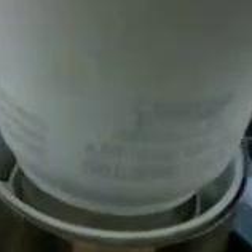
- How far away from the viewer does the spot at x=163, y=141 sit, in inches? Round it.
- 3 in
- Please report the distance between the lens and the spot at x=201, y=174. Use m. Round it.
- 0.08 m
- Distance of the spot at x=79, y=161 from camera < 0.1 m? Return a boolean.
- true
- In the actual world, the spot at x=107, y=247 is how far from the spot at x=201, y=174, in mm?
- 17 mm
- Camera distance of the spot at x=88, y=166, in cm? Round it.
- 7 cm
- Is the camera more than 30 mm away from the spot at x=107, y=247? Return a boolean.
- true
